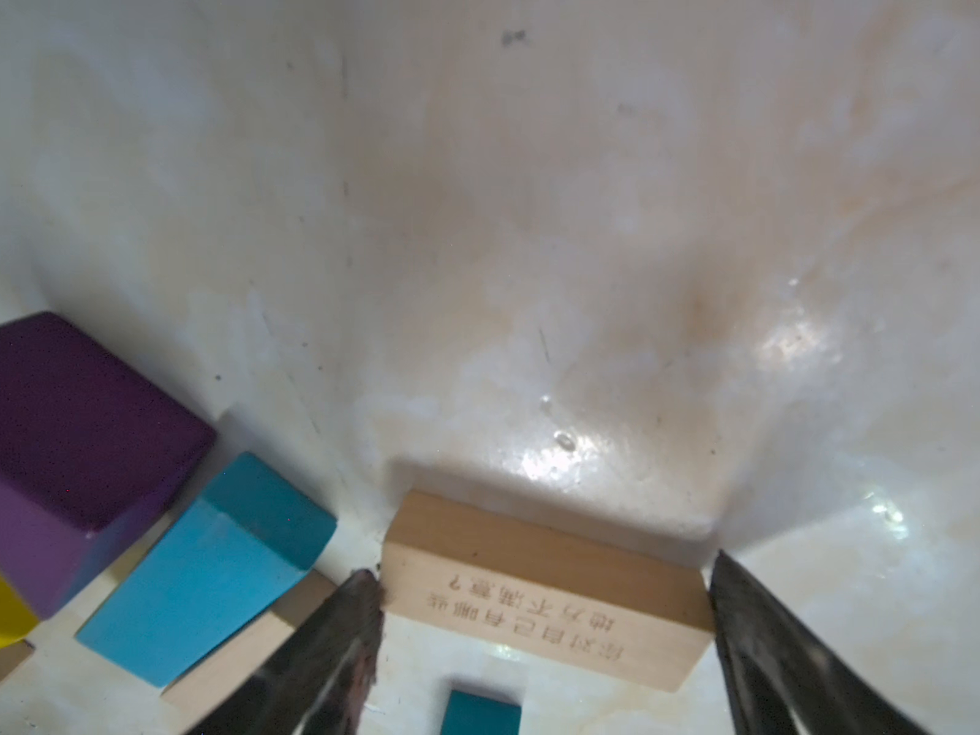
From end to end, how long is the engraved wood brick at x=544, y=604? (in cm) Return JSON. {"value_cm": 7.4}
